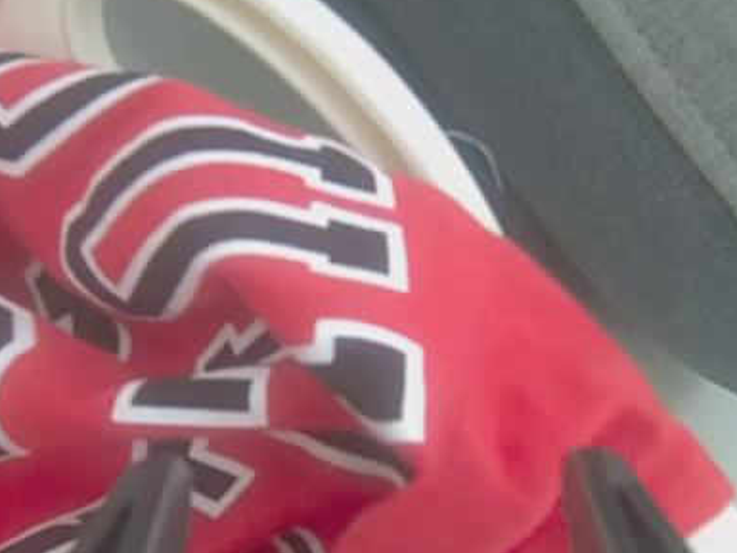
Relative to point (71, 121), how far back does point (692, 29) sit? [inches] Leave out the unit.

5.5

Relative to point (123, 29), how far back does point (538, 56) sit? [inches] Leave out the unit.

6.4

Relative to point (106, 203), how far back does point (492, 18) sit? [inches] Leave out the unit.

7.4

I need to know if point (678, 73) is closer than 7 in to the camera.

no

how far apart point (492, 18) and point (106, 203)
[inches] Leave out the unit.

8.4

